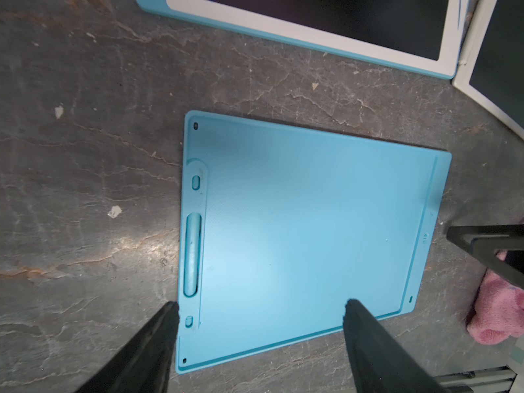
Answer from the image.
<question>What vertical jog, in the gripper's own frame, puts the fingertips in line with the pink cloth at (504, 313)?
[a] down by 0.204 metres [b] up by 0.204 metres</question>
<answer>a</answer>
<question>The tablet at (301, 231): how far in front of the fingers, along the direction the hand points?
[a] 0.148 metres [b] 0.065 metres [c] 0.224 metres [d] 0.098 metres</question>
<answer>d</answer>
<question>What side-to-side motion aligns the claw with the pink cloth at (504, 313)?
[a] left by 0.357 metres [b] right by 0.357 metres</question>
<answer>b</answer>
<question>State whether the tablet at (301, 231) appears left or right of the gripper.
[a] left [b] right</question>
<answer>b</answer>
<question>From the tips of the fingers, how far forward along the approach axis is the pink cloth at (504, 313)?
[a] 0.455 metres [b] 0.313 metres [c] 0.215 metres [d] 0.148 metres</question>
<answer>d</answer>
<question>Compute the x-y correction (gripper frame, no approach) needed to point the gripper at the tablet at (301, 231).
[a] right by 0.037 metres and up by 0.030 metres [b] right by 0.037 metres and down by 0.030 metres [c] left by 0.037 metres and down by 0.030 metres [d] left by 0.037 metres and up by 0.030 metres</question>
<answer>b</answer>
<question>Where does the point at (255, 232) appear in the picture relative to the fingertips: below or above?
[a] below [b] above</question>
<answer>b</answer>
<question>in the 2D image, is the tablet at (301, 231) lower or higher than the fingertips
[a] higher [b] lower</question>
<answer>a</answer>
